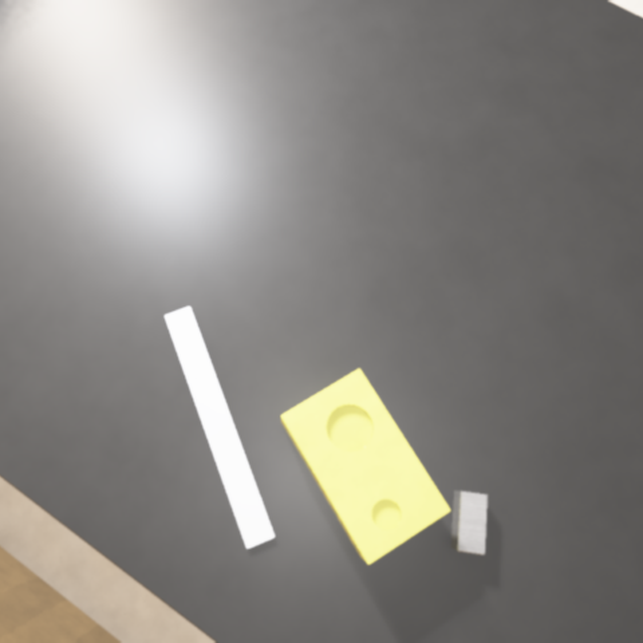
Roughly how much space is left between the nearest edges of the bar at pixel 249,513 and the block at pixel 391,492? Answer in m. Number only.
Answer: 0.05
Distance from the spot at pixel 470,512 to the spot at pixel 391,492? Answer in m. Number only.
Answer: 0.09
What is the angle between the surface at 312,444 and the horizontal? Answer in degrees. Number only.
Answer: 0
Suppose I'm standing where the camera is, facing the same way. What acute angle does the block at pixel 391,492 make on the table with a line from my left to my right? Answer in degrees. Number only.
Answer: 58
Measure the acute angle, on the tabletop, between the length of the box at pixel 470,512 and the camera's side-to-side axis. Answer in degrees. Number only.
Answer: 83
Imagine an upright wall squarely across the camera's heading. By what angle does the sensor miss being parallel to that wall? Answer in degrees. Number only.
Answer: 74
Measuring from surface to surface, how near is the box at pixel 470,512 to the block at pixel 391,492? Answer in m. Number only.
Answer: 0.02
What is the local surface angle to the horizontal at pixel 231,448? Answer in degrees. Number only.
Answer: 0
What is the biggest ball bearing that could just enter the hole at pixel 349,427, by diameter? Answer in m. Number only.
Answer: 0.05
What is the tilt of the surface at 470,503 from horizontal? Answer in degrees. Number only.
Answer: 0
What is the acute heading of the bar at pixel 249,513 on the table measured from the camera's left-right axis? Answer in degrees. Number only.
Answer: 67
